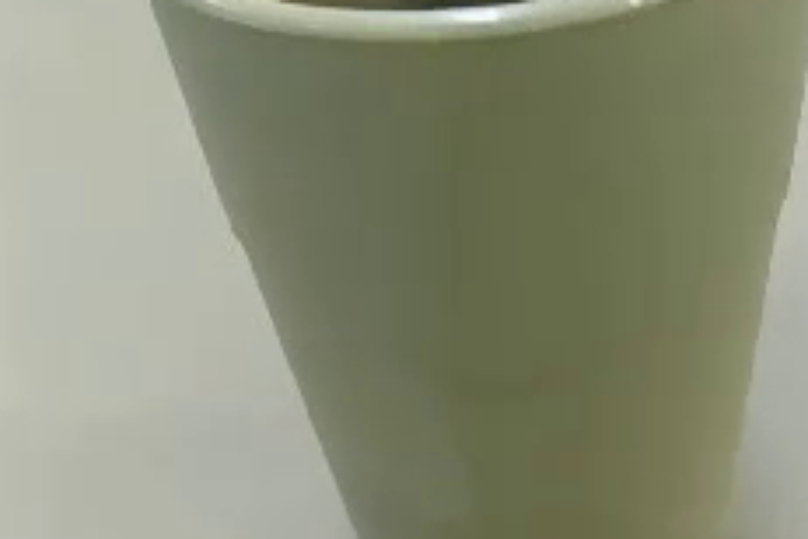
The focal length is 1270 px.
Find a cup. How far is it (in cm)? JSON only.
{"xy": [473, 103], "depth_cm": 12.3}
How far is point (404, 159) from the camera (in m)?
0.128
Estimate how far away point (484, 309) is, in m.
0.144
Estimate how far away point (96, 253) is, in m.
0.342
